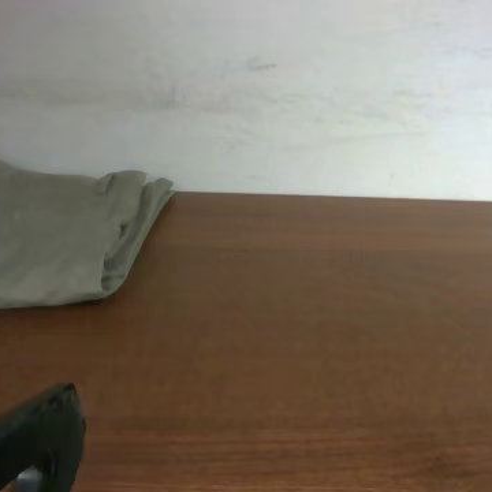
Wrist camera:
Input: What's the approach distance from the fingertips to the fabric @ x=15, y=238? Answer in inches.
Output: 12.9
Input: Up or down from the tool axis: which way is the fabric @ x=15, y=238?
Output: down
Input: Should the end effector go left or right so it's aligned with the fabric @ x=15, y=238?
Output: left
